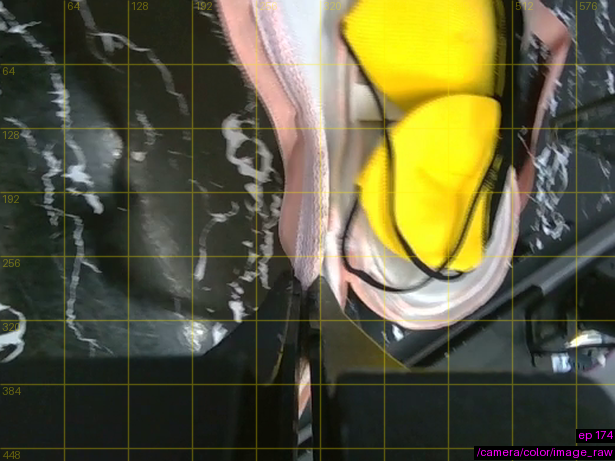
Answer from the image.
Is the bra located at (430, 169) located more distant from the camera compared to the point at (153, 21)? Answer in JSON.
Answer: {"value": true}
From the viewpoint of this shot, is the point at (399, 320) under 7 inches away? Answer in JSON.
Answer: {"value": false}
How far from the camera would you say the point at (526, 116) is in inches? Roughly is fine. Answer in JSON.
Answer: {"value_in": 16}
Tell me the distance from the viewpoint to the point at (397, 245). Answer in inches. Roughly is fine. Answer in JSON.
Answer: {"value_in": 12}
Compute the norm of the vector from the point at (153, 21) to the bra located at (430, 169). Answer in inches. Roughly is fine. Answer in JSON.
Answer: {"value_in": 7}
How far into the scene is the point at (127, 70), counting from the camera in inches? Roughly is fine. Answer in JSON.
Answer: {"value_in": 9}
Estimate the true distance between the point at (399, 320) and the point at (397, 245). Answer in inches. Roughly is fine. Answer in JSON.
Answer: {"value_in": 3}
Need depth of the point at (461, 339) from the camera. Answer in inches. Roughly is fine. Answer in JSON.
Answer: {"value_in": 16}
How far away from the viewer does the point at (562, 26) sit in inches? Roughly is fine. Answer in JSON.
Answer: {"value_in": 16}
